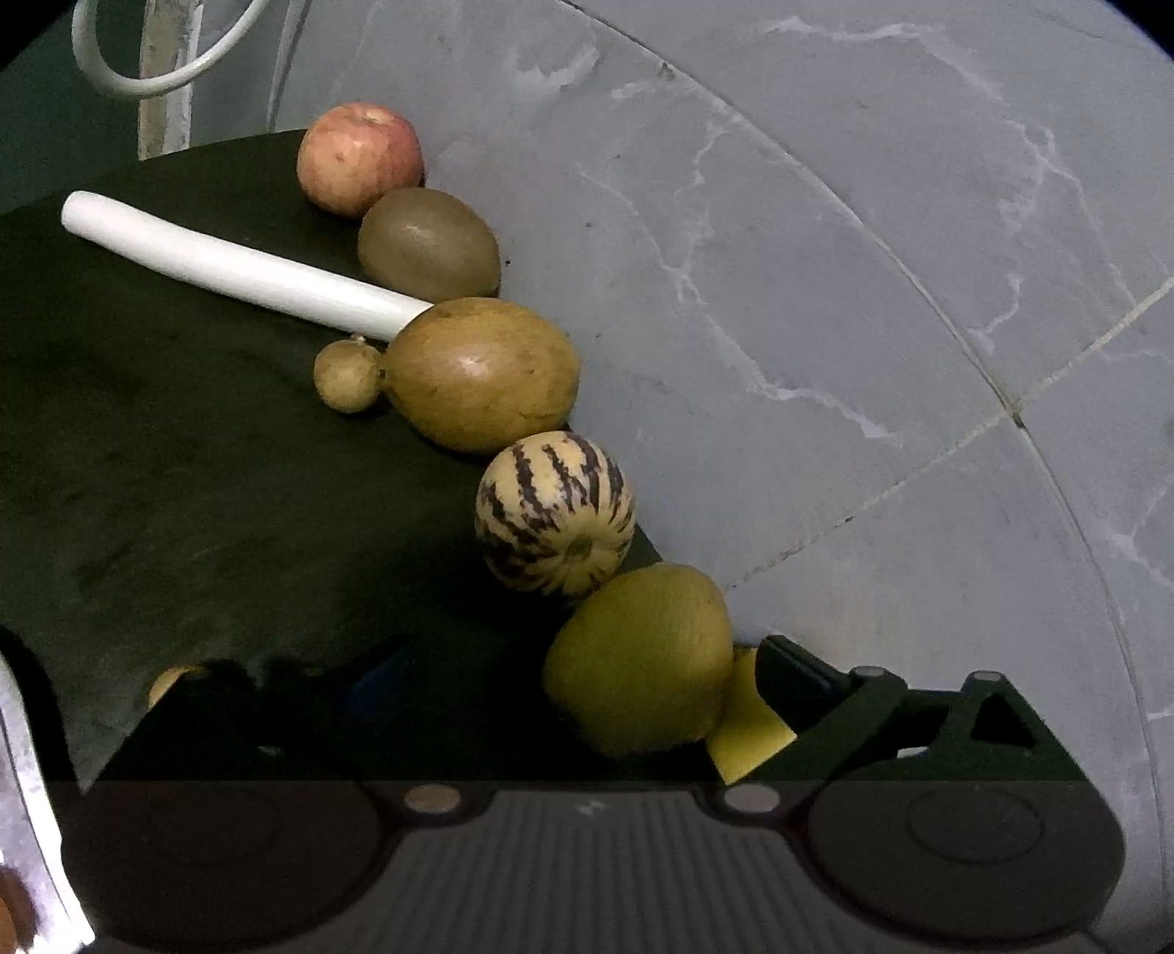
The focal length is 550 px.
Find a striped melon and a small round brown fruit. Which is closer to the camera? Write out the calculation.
Striped melon: pixel (555, 522), depth ≈ 14.9 cm
Small round brown fruit: pixel (348, 375), depth ≈ 17.0 cm
Compare the depths: 14.9 < 17.0
Closer to the camera: striped melon
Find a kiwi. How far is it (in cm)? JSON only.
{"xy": [430, 246], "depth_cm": 19.1}
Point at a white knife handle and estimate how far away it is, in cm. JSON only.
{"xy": [235, 268], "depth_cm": 16.7}
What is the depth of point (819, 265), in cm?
13.6
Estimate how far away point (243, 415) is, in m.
0.165
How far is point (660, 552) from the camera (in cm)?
22.9
